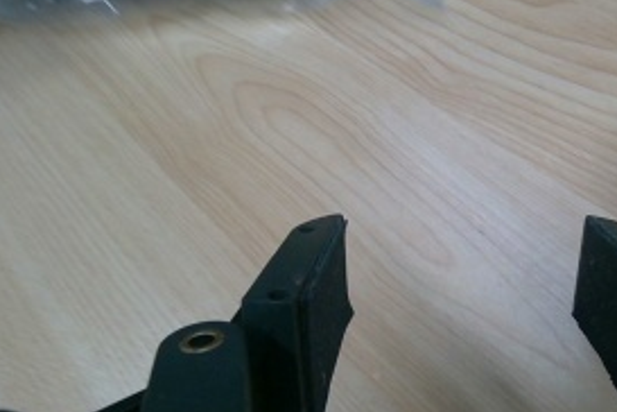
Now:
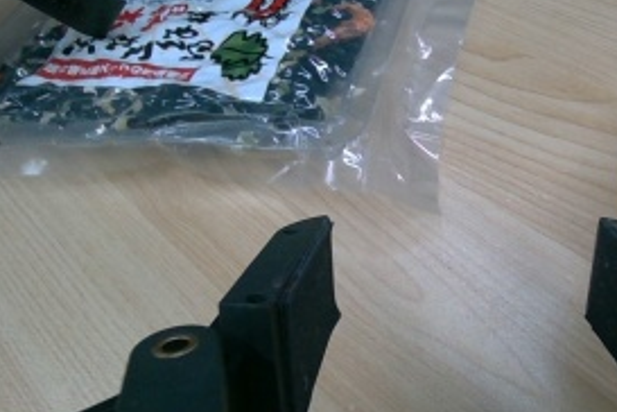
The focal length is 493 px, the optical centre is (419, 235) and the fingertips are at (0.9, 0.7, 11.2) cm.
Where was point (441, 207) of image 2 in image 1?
[473, 166]
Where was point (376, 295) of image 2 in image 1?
[402, 259]
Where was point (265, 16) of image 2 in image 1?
out of view
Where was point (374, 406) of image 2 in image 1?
[399, 375]
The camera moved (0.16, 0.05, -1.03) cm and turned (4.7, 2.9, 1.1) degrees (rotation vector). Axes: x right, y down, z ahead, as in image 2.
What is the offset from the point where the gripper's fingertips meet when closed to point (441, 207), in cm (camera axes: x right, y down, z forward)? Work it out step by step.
Match in image 1: (473, 166)
Lens distortion: small
Without the rotation = (473, 166) rotated by (-4.7, -2.9, -1.1) degrees = (447, 206)
Disparity in x = 447 - 441 = 6 px, too small to triangulate
Depth ≈ 18.6 cm
Right of the camera = (x - centre x) · depth / focal length = (441 - 419) · 18.6 / 493 = 0.8 cm
Down from the camera = (y - centre y) · depth / focal length = (207 - 235) · 18.6 / 493 = -1.1 cm
Offset = (right, down, depth) - fingertips = (0.8, -1.1, 18.6) - (0.9, 0.7, 11.2) = (-0.1, -1.8, 7.4) cm
Between the fingers? no
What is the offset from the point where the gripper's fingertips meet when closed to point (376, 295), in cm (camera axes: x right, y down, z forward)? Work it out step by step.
Match in image 1: (402, 259)
Lens distortion: small
Without the rotation = (402, 259) rotated by (-4.7, -2.9, -1.1) degrees = (378, 301)
Disparity in y = 301 - 295 = 6 px, too small to triangulate
Depth ≈ 16.6 cm
Right of the camera = (x - centre x) · depth / focal length = (376 - 419) · 16.6 / 493 = -1.4 cm
Down from the camera = (y - centre y) · depth / focal length = (295 - 235) · 16.6 / 493 = 2.0 cm
Offset = (right, down, depth) - fingertips = (-1.4, 2.0, 16.6) - (0.9, 0.7, 11.2) = (-2.3, 1.3, 5.4) cm
Between the fingers? no
